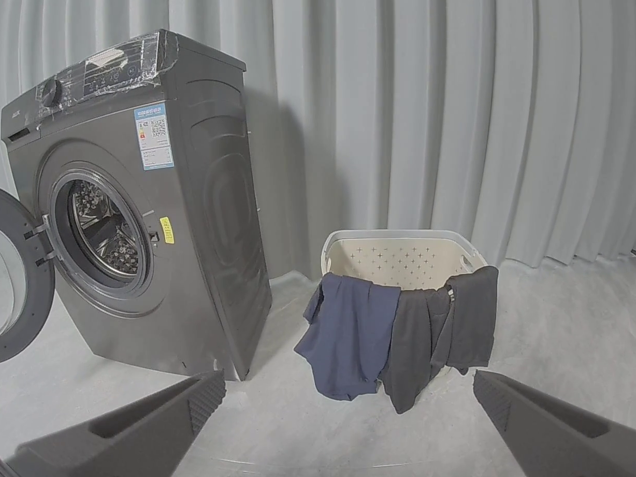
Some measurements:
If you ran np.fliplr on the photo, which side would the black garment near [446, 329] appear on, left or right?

left

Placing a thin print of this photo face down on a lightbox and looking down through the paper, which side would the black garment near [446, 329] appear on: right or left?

left

